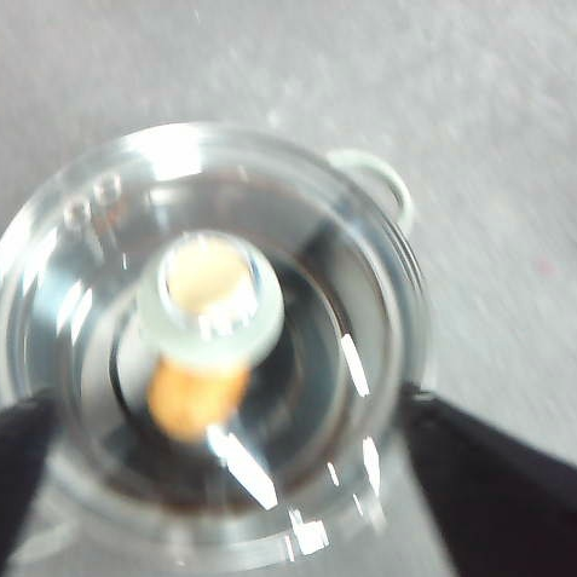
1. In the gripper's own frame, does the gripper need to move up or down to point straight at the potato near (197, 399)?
Down.
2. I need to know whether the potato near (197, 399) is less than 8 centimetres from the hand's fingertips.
No.
